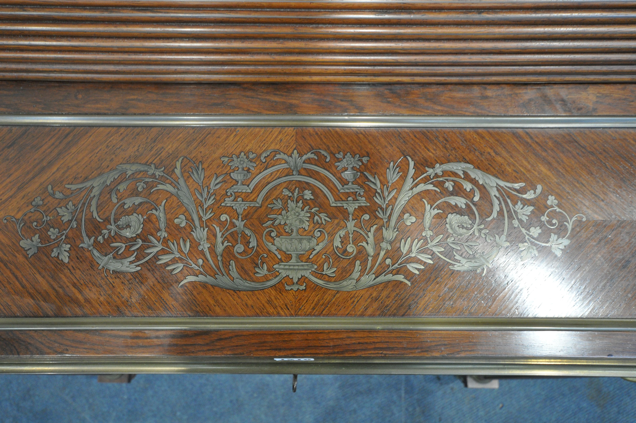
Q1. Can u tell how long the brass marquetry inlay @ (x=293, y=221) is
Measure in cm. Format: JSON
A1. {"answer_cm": 55.0}

